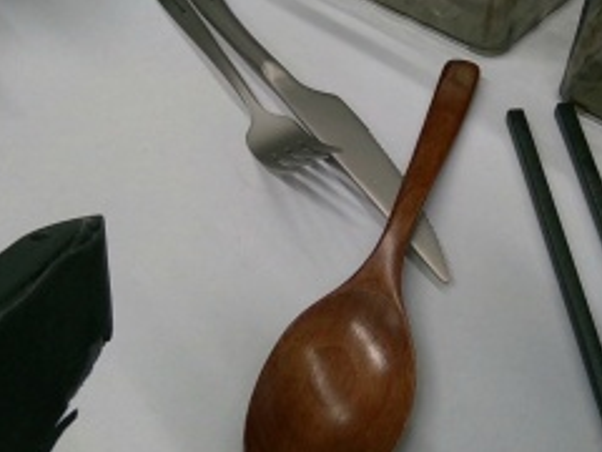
Q1. Give me the range from the camera to the spot at pixel column 292, row 382. Answer in centimetres. Round it.
A1. 15

Q2. Judging by depth only, is the spot at pixel column 289, row 174 nearer to the viewer than the wooden spoon at pixel column 357, row 347? Yes or no?
A2. No.

Q3. Let me know the depth of the spot at pixel column 570, row 295. Answer in centimetres. Round it.
A3. 16

